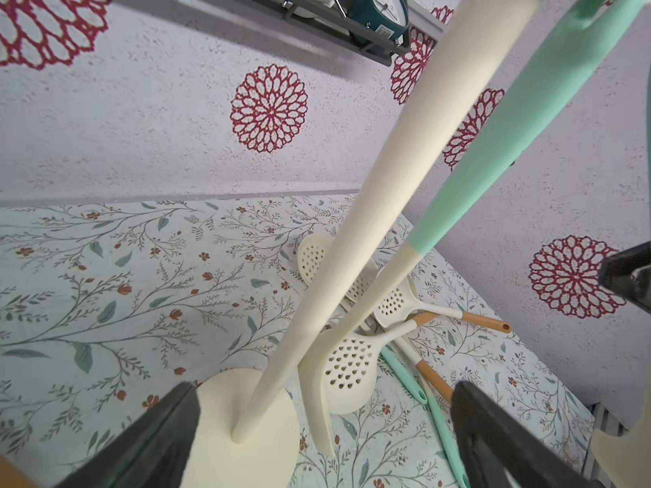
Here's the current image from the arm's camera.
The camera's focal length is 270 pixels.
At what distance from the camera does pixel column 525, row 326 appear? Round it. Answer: approximately 67 cm
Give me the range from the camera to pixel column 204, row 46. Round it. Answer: approximately 42 cm
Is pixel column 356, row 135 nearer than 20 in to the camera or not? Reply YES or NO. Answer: NO
